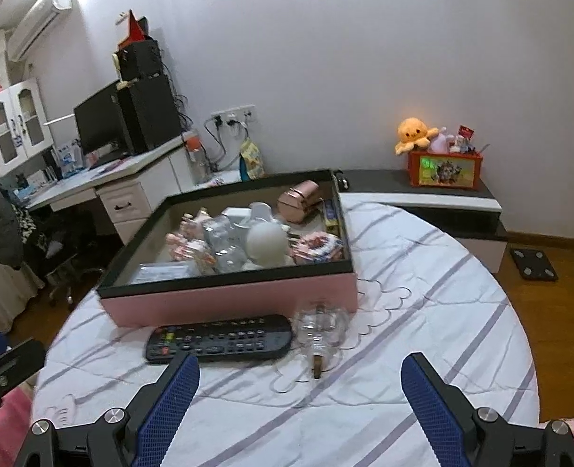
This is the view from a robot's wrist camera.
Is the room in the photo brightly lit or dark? Brightly lit
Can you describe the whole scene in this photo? An open box filled with assorted items sits on a pale, grey-veined surface in an indoor room. A flat black object and a clear, shiny item lie in front of it. Behind are a dark screen, a plain wall and some soft toys on a small red unit.
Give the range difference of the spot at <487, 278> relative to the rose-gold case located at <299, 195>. -136 mm
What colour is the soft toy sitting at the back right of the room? The soft toy is orange.
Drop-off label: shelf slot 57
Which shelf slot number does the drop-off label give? Slot 57
